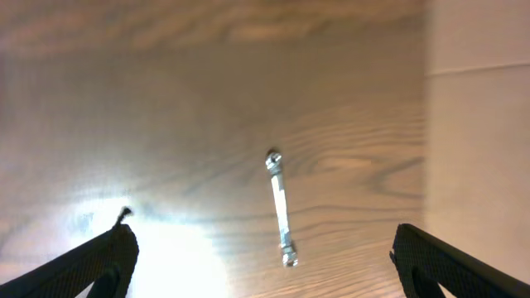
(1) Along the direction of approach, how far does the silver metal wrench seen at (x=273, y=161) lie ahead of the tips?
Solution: Approx. 237 mm
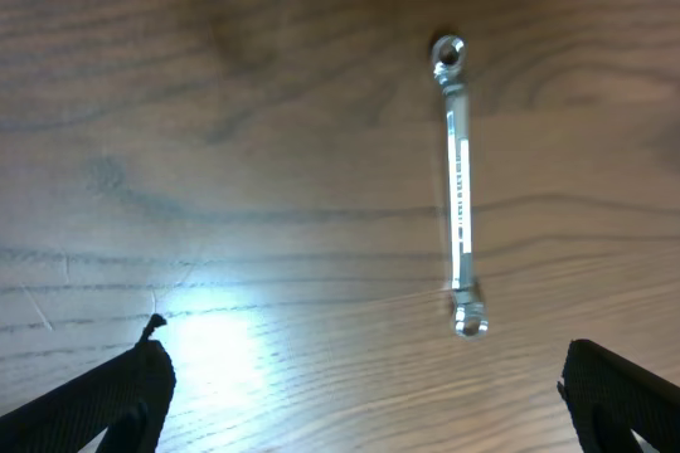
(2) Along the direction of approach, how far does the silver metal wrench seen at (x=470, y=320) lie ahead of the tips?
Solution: Approx. 120 mm
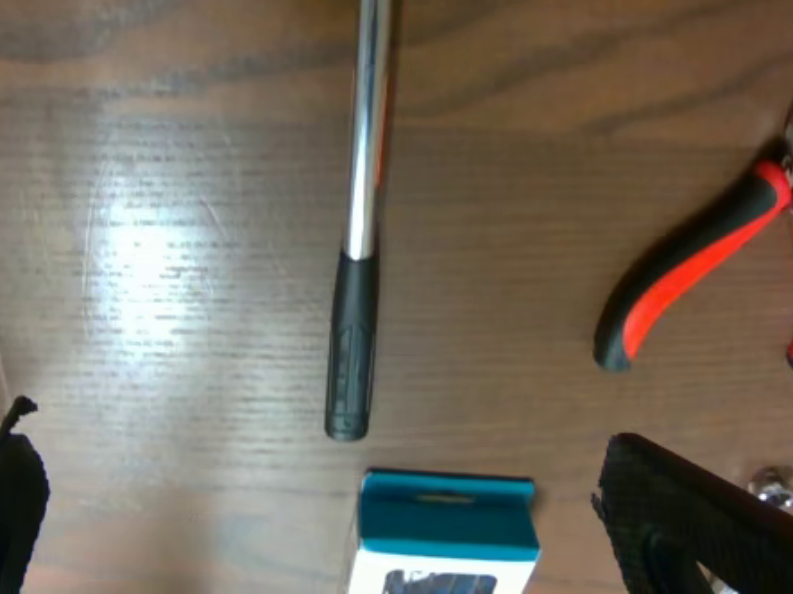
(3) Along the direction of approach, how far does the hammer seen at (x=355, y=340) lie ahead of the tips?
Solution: Approx. 101 mm
